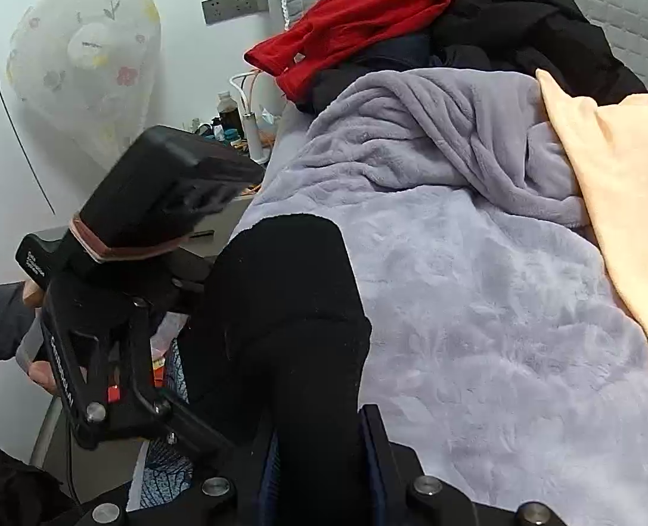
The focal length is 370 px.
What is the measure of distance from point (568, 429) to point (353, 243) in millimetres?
239

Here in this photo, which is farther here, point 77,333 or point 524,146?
point 524,146

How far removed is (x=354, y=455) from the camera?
9.4 cm

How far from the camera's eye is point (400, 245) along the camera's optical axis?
0.330 meters

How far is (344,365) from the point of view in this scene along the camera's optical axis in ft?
0.363

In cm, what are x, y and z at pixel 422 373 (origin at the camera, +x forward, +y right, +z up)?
(23.0, 6.6, -7.2)

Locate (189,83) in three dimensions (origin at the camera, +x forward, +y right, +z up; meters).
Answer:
(1.100, -0.448, 0.636)

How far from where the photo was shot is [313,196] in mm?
402

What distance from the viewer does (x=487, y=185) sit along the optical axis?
1.281 ft

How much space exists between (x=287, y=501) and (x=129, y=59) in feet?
4.111

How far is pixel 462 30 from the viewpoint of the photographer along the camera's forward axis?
1.521ft

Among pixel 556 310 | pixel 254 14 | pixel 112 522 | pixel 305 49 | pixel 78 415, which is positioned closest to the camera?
pixel 112 522

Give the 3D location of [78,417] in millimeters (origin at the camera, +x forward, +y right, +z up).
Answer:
(103, -90, -52)

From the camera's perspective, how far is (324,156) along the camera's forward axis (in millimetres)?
434

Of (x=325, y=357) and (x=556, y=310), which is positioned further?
(x=556, y=310)

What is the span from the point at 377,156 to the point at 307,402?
377mm

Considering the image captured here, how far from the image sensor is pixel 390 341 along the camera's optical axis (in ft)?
0.822

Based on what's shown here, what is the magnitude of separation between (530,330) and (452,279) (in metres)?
0.077

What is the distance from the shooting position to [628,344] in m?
0.227

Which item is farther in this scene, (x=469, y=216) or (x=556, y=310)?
(x=469, y=216)

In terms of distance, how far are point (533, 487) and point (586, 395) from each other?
0.087 metres

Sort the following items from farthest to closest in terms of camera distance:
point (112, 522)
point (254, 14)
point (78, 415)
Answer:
point (254, 14) > point (78, 415) > point (112, 522)

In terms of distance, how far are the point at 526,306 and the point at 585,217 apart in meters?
0.174
